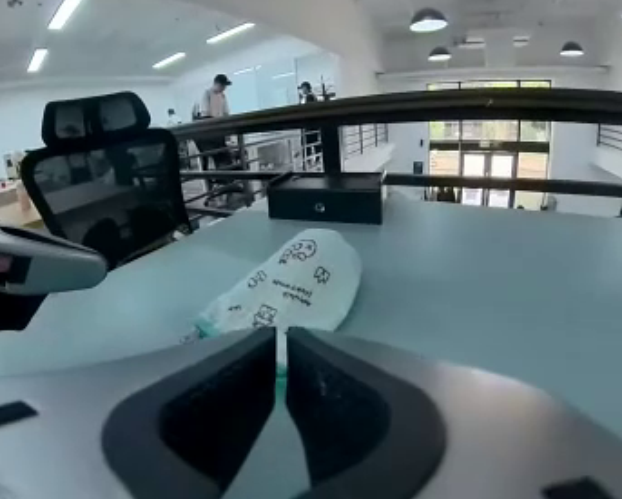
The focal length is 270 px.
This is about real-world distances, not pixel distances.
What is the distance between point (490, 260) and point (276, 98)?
541.4cm

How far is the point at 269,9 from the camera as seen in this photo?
2.353 m

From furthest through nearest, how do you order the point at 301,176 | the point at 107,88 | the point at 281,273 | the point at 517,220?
the point at 107,88, the point at 301,176, the point at 517,220, the point at 281,273

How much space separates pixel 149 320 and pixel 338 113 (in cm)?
68.1

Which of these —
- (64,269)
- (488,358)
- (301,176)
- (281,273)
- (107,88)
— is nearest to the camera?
(64,269)

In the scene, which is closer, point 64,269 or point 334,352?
point 334,352

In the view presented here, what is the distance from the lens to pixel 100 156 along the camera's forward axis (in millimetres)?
688

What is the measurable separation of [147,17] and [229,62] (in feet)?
6.152

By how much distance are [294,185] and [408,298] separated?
34.8 cm

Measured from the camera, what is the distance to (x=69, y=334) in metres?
0.281

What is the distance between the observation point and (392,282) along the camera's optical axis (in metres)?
0.370

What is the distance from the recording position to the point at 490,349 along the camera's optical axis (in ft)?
0.816

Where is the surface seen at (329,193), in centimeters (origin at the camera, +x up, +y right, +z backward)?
(11.0, 3.7, -53.3)

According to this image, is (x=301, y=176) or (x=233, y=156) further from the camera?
(x=233, y=156)

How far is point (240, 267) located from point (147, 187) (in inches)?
24.98

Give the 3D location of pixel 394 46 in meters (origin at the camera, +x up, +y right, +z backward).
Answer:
(4.557, 2.073, -5.134)

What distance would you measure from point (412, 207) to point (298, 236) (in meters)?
0.354

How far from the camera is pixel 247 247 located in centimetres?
48.9

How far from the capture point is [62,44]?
2.581 m

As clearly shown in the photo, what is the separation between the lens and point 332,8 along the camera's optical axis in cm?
341.9

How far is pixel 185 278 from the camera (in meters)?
0.405

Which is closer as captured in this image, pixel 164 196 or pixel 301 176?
pixel 301 176

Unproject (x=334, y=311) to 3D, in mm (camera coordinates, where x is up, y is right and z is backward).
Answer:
(-65, 25, -292)
